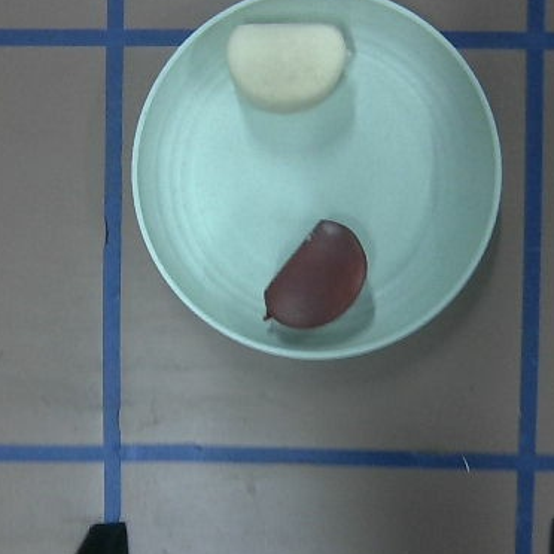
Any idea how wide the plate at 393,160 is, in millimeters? 200 mm
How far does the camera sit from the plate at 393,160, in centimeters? 39.4 cm
